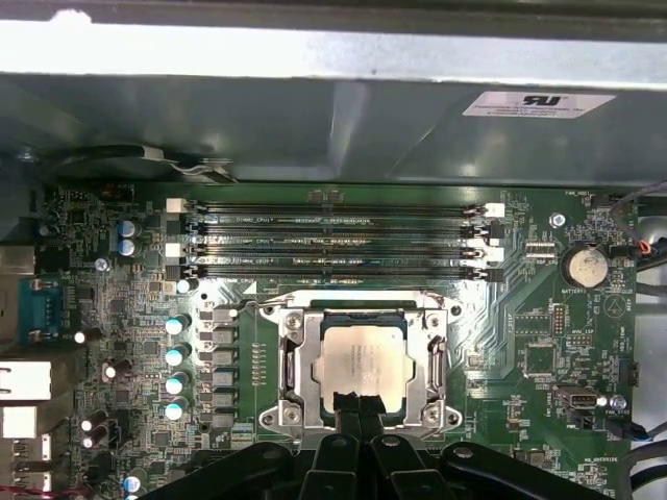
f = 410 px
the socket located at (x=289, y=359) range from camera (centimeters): 20.5
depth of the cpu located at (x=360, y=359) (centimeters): 20.3
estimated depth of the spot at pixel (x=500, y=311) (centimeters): 21.3
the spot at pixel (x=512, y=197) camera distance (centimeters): 21.3
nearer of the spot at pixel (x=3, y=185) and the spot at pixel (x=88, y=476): spot at pixel (x=3, y=185)
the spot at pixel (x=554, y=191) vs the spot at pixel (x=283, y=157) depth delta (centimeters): 4.1
